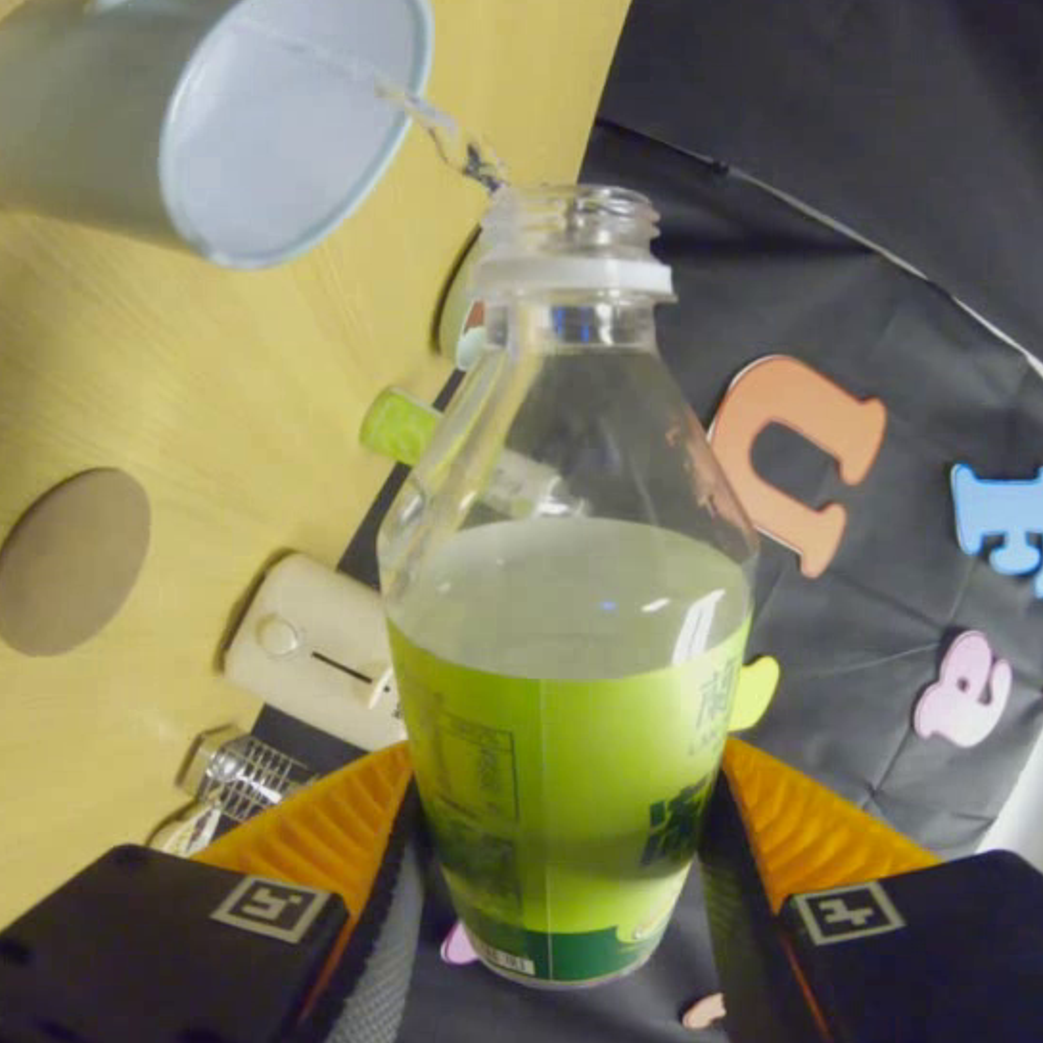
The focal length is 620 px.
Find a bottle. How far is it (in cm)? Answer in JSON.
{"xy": [570, 606], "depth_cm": 8.1}
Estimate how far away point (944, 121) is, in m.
0.670
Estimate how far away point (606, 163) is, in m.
0.822
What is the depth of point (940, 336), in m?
0.968
